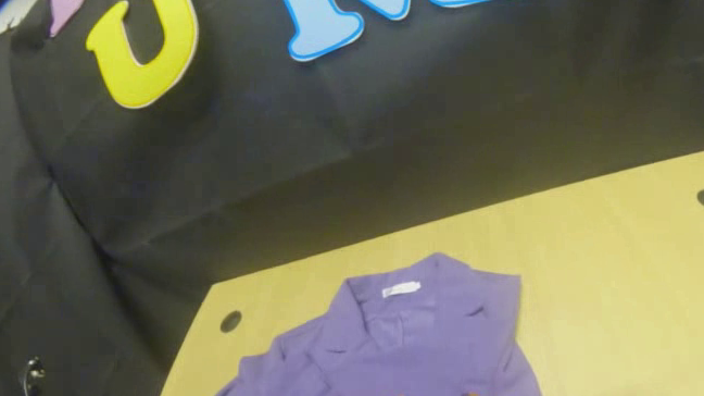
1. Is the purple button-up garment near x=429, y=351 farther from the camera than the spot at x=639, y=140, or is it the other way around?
The spot at x=639, y=140
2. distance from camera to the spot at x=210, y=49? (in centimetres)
Approximately 50.0 centimeters
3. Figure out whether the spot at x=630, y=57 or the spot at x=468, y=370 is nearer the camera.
The spot at x=468, y=370
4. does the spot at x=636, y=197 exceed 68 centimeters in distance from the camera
No
